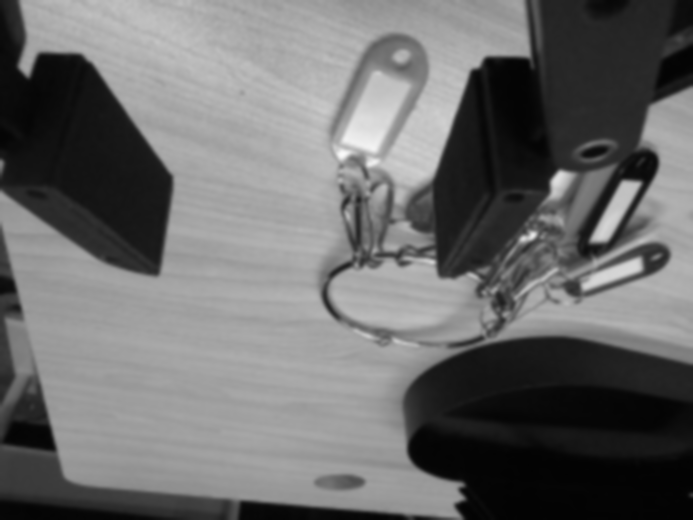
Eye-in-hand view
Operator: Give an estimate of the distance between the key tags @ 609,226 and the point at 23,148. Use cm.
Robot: 19 cm
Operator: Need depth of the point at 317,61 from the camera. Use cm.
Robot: 15 cm
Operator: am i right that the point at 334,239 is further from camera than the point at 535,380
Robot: no
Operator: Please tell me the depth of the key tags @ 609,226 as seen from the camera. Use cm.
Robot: 19 cm
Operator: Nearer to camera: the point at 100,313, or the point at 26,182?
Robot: the point at 26,182
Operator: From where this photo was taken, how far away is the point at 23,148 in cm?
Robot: 7 cm
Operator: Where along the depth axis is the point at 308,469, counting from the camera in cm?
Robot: 42 cm
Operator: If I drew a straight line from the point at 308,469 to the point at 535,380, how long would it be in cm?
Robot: 25 cm
